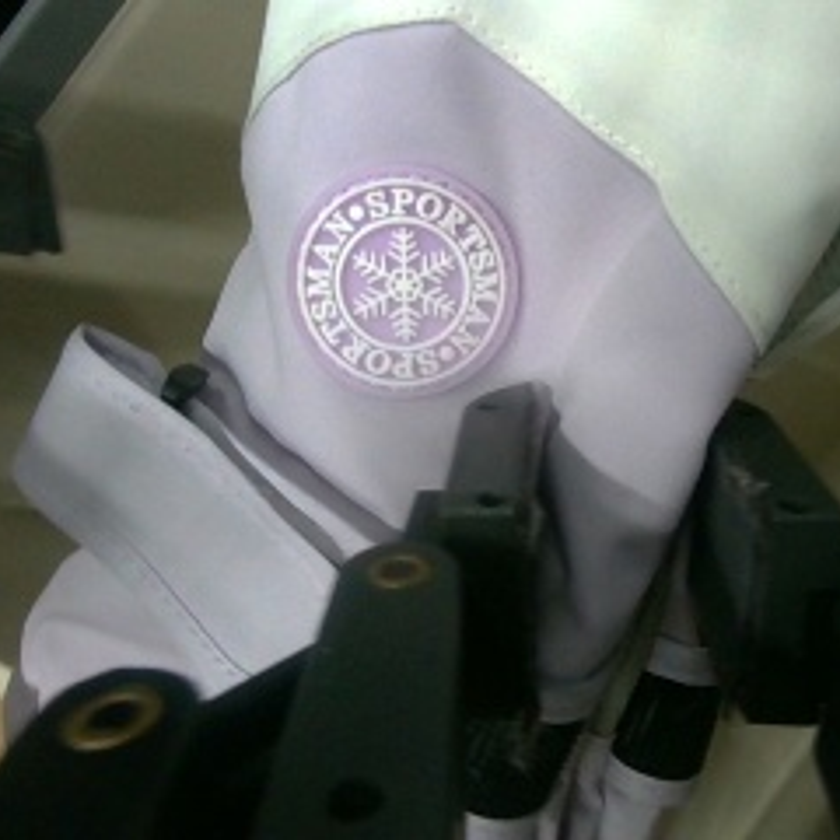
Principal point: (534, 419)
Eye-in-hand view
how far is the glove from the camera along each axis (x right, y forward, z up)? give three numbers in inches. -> (-0.2, 3.4, 1.2)
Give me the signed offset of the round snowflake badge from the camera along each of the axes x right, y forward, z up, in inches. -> (-0.6, 3.4, 0.6)
